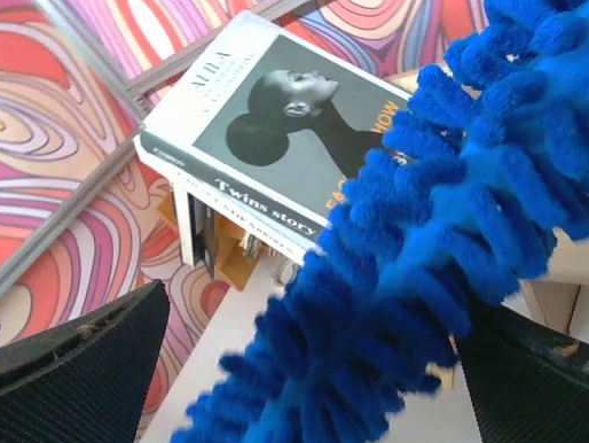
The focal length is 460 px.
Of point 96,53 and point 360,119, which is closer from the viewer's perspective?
point 360,119

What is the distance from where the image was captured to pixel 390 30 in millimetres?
705

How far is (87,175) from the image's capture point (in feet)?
2.982

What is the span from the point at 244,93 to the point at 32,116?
605 millimetres

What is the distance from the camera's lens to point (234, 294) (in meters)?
1.029

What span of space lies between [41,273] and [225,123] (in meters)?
0.597

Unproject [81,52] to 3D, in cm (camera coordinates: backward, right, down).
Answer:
(-92.1, -41.7, -33.2)

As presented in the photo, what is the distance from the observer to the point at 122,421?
0.115m

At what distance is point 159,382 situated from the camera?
3.168 ft

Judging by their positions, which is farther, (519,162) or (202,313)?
(202,313)

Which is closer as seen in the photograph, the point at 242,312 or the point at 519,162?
the point at 519,162

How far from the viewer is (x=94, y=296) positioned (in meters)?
0.889

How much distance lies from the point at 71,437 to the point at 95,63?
0.975 metres

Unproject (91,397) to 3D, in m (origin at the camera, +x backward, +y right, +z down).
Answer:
(-0.100, -0.045, 0.039)

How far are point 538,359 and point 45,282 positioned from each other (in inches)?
35.11

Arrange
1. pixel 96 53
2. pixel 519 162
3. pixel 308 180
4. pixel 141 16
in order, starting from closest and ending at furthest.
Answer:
pixel 519 162 < pixel 308 180 < pixel 141 16 < pixel 96 53

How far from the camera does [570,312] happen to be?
410 millimetres

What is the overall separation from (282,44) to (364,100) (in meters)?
0.100

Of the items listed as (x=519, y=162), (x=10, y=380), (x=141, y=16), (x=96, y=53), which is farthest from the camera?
(x=96, y=53)

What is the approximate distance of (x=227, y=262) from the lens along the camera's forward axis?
1.000 metres

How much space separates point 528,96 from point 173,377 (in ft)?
3.327

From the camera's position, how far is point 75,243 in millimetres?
874

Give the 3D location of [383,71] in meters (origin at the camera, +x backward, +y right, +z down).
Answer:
(-0.759, 0.148, -0.248)
